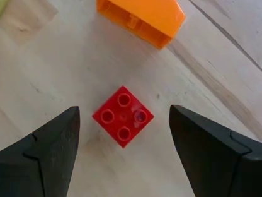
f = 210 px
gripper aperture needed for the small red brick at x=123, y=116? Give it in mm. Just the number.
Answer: 32
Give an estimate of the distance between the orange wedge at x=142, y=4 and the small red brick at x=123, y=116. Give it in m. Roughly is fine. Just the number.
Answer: 0.08
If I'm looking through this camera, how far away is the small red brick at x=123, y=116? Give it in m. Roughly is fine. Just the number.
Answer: 0.14
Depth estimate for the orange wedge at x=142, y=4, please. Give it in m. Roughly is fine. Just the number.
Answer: 0.14
